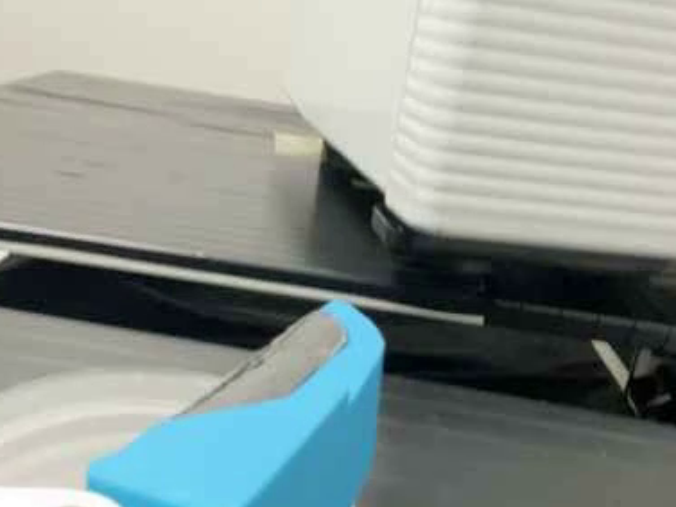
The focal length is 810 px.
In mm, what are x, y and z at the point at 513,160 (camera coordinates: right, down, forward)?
(63, -34, 293)

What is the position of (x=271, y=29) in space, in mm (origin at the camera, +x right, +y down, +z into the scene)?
(-72, -244, 872)

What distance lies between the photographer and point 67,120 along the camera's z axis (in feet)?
1.960

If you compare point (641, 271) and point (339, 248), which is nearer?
point (641, 271)

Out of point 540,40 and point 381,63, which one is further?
point 381,63

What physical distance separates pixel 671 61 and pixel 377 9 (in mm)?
133

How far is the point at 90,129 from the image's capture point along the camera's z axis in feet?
1.914

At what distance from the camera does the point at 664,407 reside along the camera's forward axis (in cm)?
60.7

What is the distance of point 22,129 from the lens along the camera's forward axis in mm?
544

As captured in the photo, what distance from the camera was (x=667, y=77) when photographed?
11.32 inches

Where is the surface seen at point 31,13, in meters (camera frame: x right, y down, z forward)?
(-0.336, -0.263, 0.876)

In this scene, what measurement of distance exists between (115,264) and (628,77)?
22.7 cm

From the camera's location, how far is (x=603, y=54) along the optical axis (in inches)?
11.11

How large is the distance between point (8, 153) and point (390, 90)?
265 mm

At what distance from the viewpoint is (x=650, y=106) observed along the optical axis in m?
0.291

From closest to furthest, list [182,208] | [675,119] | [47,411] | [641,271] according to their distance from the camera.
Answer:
1. [47,411]
2. [675,119]
3. [641,271]
4. [182,208]

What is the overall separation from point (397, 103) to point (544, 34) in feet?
0.215

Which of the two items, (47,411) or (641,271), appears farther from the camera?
(641,271)

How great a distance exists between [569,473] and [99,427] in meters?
0.132

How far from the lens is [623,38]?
0.921 ft

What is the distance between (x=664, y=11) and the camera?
27.9 centimetres

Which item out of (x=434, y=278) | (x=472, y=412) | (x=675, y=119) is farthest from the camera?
(x=434, y=278)

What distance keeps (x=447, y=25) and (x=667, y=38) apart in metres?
0.076
